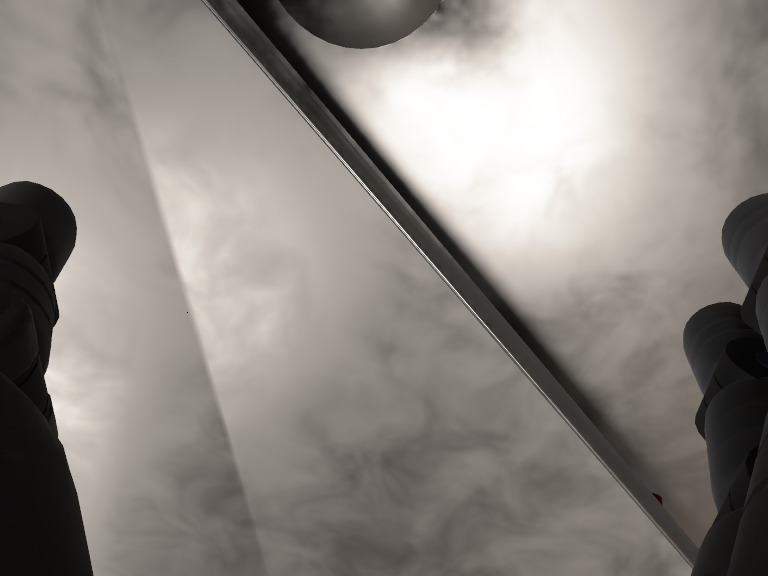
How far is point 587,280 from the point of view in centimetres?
40.0

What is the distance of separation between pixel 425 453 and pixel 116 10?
31.0 centimetres

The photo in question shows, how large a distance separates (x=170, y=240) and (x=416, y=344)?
15.5 centimetres

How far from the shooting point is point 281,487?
41.9 cm

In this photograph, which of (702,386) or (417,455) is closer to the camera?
(702,386)

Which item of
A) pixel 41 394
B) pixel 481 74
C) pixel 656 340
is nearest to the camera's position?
pixel 41 394

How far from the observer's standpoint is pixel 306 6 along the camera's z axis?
0.310 m

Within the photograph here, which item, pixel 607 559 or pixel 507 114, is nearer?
pixel 507 114

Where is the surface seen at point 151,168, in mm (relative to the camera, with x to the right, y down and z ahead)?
(-125, -64, 324)

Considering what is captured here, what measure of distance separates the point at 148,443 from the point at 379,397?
0.534ft

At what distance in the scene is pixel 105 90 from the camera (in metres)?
0.308

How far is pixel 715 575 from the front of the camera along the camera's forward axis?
0.287 ft

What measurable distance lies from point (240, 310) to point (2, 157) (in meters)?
0.151

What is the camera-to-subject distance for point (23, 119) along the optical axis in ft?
1.038

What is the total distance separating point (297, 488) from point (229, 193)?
213 mm

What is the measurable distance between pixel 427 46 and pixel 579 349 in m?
0.230

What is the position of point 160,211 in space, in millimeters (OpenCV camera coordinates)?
(-124, -43, 335)

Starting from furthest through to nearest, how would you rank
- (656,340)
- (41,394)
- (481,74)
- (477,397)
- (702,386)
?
(656,340)
(477,397)
(481,74)
(702,386)
(41,394)

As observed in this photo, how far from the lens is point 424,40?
331 millimetres

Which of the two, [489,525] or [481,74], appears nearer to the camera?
[481,74]

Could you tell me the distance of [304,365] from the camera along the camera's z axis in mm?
374

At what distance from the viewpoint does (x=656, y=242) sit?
1.266 feet

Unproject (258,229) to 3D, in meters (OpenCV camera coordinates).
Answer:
(-0.070, -0.033, 0.337)
